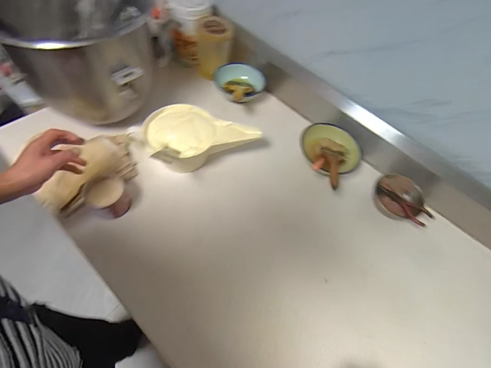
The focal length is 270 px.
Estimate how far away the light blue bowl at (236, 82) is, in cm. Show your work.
Endpoints: (213, 82), (266, 82)
True size ≈ 17.2 cm
Size in pixels = 266 - 213 = 53 px
Distance from the camera = focal length · true size / size in pixels = 270 · 17.2 / 53 = 87.6 cm
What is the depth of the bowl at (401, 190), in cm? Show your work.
Endpoints: (373, 195), (421, 195)
True size ≈ 12.8 cm
Size in pixels = 421 - 373 = 48 px
Distance from the camera = focal length · true size / size in pixels = 270 · 12.8 / 48 = 72.0 cm
